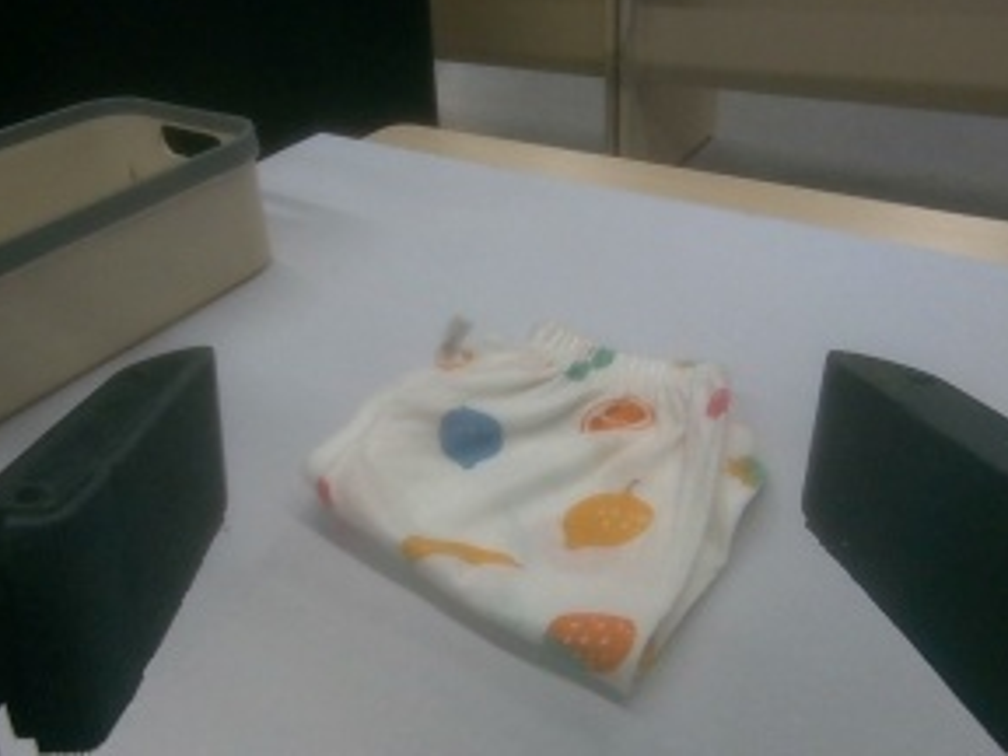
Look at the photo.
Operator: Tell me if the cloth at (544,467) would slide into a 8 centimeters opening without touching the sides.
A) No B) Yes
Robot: A)
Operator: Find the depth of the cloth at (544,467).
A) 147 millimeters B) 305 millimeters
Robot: B)
